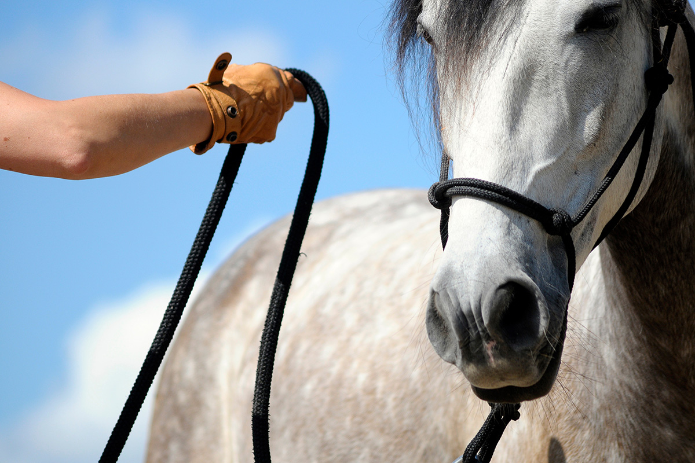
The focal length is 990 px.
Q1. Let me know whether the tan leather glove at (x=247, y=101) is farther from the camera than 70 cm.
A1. yes

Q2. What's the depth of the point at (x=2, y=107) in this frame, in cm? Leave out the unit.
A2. 94.1

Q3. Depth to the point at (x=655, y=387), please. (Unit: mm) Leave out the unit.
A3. 1122

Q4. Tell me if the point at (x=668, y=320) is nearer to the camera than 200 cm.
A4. yes

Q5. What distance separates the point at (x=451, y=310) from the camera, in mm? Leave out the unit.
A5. 922

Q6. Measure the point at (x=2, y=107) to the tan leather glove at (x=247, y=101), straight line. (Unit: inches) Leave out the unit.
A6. 11.2

